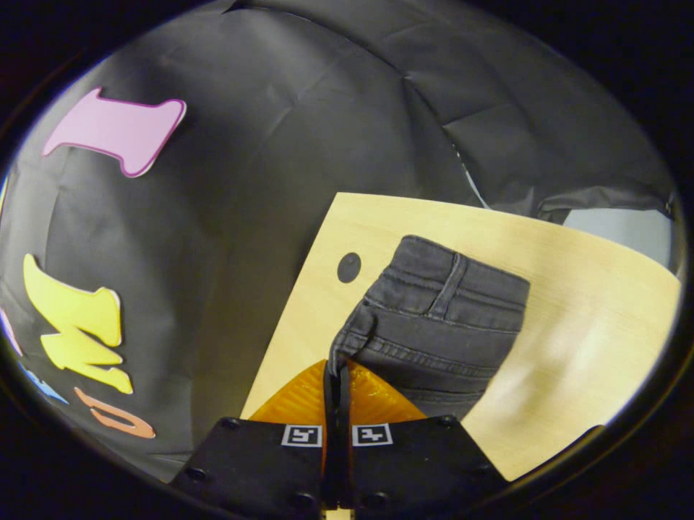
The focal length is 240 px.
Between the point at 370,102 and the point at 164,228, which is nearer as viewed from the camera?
the point at 164,228

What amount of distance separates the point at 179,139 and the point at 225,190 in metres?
0.145

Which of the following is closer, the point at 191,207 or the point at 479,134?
the point at 191,207

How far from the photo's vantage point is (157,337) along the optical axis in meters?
0.326

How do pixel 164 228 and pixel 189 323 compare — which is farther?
pixel 189 323

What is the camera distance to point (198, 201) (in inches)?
12.98

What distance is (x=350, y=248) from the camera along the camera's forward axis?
1.370 ft

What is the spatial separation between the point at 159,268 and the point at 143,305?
9.5 cm

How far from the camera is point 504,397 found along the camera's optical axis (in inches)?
5.80

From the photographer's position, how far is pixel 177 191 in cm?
29.7

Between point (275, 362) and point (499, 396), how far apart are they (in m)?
0.496

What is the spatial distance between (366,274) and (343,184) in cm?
26.1

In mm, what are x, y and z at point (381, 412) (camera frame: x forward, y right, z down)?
(78, 16, 74)

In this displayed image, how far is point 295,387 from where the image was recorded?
9.9cm

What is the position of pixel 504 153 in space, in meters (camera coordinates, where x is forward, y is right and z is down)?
(0.541, 0.511, -0.389)

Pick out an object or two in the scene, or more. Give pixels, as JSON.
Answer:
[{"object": "jeans", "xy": [435, 322]}, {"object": "waist", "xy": [475, 297]}]

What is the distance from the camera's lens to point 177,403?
0.370m

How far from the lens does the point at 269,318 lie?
0.516 meters
